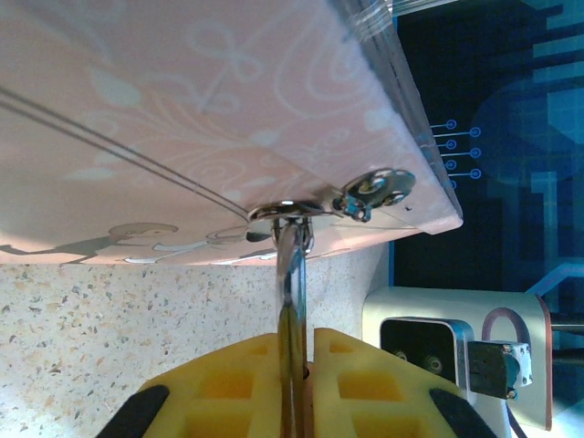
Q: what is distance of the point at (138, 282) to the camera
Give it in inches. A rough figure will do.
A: around 7 in
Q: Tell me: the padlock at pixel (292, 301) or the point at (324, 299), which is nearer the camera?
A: the padlock at pixel (292, 301)
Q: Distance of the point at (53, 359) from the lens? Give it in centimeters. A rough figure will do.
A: around 13 cm
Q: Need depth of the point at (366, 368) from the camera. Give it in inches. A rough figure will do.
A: around 3 in
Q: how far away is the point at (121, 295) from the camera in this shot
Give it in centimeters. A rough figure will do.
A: around 16 cm
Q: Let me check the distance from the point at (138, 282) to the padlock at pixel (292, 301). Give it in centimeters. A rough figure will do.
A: around 13 cm
